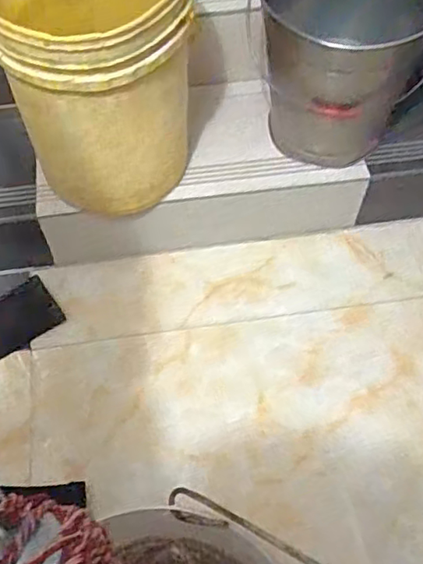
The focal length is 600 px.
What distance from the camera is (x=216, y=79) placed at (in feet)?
3.986

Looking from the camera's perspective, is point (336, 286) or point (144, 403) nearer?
point (144, 403)

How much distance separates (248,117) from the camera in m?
1.159

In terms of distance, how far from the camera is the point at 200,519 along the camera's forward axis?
0.584 m

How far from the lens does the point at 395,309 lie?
111.7cm

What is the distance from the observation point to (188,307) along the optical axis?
3.644ft

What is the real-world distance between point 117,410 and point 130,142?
44.1 cm

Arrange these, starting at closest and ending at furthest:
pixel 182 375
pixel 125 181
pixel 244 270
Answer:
pixel 125 181, pixel 182 375, pixel 244 270

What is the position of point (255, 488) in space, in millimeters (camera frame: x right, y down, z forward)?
(68, 325, 949)

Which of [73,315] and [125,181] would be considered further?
[73,315]

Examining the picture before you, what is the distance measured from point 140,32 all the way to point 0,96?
0.500 m

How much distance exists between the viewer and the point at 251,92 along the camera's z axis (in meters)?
1.205

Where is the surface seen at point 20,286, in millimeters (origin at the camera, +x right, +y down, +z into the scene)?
(-357, 8, 1115)

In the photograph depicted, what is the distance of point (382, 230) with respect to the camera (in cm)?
120.8

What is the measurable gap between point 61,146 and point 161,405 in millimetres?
452

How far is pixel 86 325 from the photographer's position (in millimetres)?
1091

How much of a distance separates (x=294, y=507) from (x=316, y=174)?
56.7 centimetres

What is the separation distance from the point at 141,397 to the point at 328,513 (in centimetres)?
35.0

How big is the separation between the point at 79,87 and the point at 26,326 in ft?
1.591

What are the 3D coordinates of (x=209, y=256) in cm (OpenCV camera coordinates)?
(-0.5, -4.9, 117.0)

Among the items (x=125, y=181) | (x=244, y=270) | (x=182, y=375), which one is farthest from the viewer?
(x=244, y=270)

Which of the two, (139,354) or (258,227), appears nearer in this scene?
(139,354)

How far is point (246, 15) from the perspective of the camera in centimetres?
109.4
